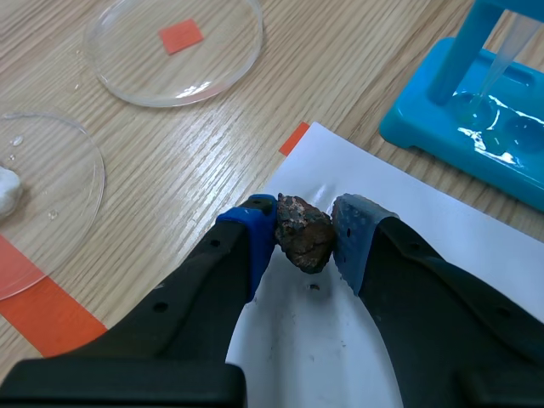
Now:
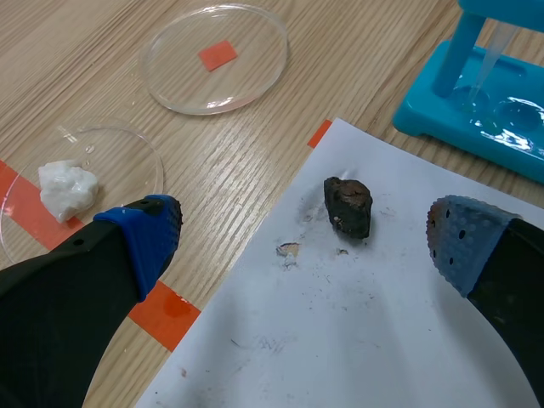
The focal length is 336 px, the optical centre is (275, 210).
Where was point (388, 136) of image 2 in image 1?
[374, 146]
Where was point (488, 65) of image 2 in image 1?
[495, 72]
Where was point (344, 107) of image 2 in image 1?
[324, 108]
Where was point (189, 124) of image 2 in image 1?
[141, 117]
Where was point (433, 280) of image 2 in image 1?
hidden
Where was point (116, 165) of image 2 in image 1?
[48, 162]
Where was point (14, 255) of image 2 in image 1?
out of view
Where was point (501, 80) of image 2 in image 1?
[506, 89]
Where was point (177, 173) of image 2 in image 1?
[121, 177]
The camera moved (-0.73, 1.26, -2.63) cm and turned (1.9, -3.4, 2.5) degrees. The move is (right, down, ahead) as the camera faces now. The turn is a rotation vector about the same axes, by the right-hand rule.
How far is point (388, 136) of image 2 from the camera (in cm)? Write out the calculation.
Match in image 1: (374, 146)
Lens distortion: small
With the camera's turn undone = (374, 146) rotated by (-1.9, 3.4, -2.5) degrees = (393, 152)
Parallax in y = 152 - 136 = 16 px
Pixels from centre = 152 - 210 = -58 px
Depth = (focal length * move down - pixels from centre * move ahead) / parallax = (336 * 1.26 - (-58) * (-2.63)) / 16 = (423.36 - 152.54) / 16 = 270.82 / 16 = 16.9 cm
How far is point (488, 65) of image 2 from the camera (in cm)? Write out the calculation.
Match in image 1: (495, 72)
Lens distortion: small
With the camera's turn undone = (495, 72) rotated by (-1.9, 3.4, -2.5) degrees = (515, 69)
Parallax in x = 515 - 488 = 27 px
Pixels from centre = 515 - 275 = 240 px
Depth = (focal length * move right - pixels from centre * move ahead) / parallax = (336 * (-0.73) - 240 * (-2.63)) / 27 = (-245.28 - (-631.2)) / 27 = 385.92 / 27 = 14.3 cm
